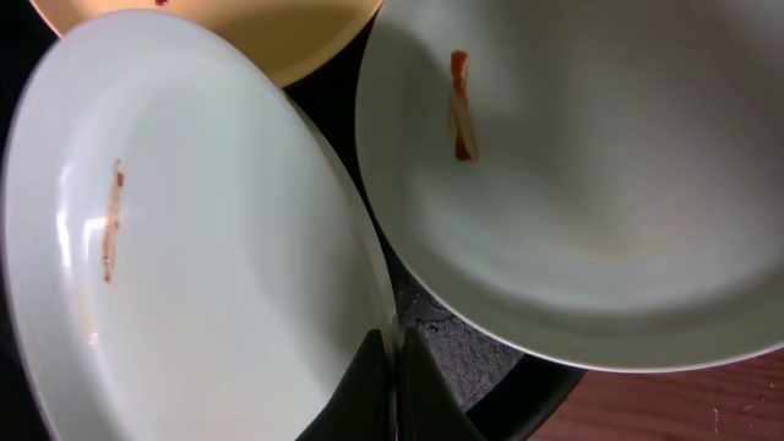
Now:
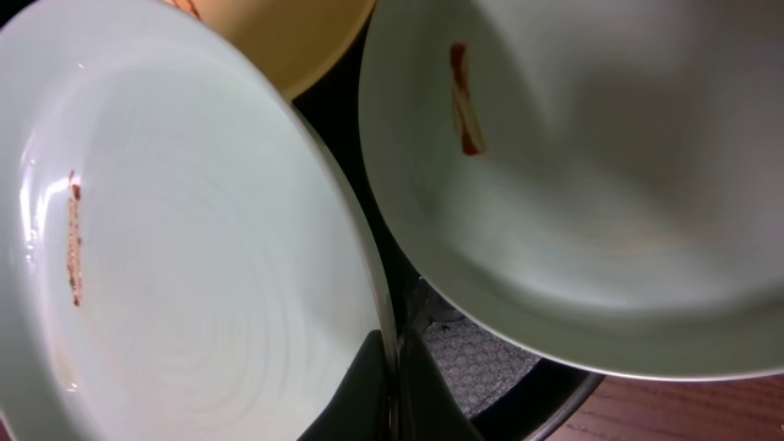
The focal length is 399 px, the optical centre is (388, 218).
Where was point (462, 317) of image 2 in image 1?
[451, 317]
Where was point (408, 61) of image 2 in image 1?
[408, 65]
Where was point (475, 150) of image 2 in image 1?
[468, 155]
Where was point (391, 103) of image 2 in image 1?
[388, 105]
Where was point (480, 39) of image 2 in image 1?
[478, 52]
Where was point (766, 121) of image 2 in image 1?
[709, 142]
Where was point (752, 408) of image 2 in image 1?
[692, 379]
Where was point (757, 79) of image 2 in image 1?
[702, 107]
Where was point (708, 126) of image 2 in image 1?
[667, 143]
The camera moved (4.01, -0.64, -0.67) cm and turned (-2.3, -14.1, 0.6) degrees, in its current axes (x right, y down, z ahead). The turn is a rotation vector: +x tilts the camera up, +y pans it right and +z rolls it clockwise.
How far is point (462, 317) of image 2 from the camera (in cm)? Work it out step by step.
Match in image 1: (451, 317)
Lens distortion: small
Corrected for the turn = (451, 317) rotated by (2.3, 14.1, -0.6) degrees = (558, 305)
Shift in x = 558 − 462 = 96 px
Pixels from centre = 558 − 388 = 170 px
Depth = (focal length × move right − pixels from centre × move ahead) ÷ shift = (399 × 4.01 − 170 × (-0.67)) ÷ 96 = (1599.99 − (-113.9)) ÷ 96 = 1713.89 ÷ 96 = 17.9 cm
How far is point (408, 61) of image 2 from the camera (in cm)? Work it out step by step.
Match in image 1: (408, 65)
Lens distortion: small
Corrected for the turn = (408, 65) rotated by (2.3, 14.1, -0.6) degrees = (509, 38)
Shift in x = 509 − 408 = 101 px
Pixels from centre = 509 − 388 = 121 px
Depth = (focal length × move right − pixels from centre × move ahead) ÷ shift = (399 × 4.01 − 121 × (-0.67)) ÷ 101 = (1599.99 − (-81.07)) ÷ 101 = 1681.06 ÷ 101 = 16.6 cm
